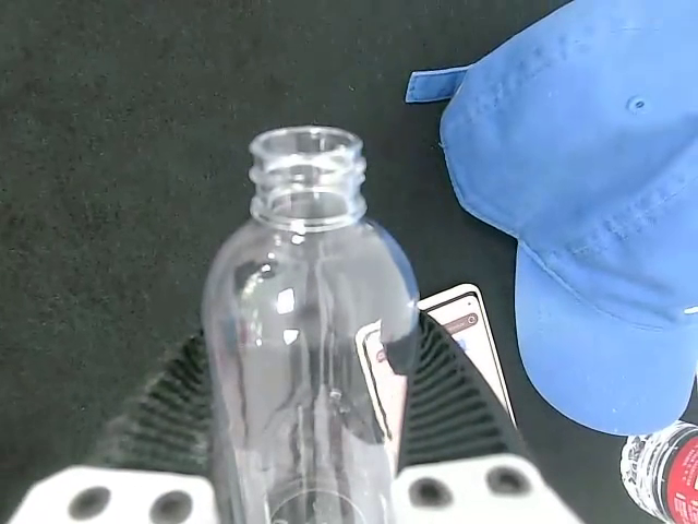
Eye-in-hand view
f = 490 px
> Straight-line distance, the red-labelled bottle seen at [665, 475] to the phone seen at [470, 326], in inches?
5 inches
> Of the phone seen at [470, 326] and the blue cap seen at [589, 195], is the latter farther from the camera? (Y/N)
N
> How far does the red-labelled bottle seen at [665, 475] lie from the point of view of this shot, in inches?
11 inches
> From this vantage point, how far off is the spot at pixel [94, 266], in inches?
9 inches
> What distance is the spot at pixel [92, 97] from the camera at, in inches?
8 inches
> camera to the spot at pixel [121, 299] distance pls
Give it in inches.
9 inches
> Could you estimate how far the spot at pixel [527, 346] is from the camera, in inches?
11 inches
